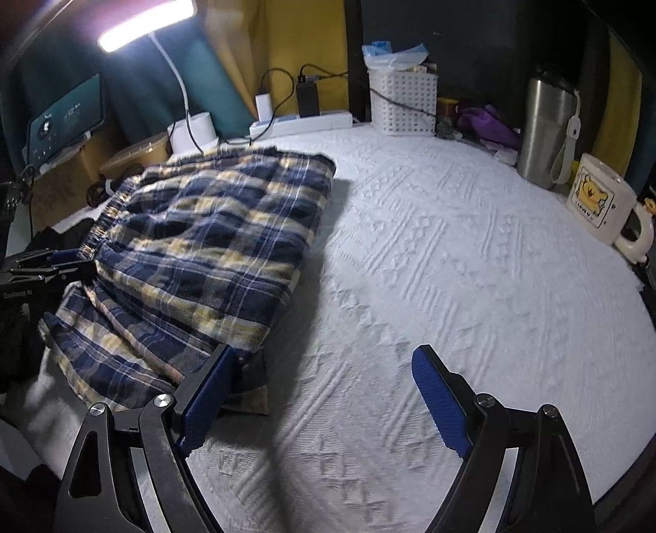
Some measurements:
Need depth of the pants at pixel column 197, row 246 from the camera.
approx. 15.5cm
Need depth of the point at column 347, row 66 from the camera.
approx. 33.4cm
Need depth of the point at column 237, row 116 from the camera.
approx. 38.9cm
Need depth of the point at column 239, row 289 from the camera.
approx. 13.4cm
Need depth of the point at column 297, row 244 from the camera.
approx. 16.7cm
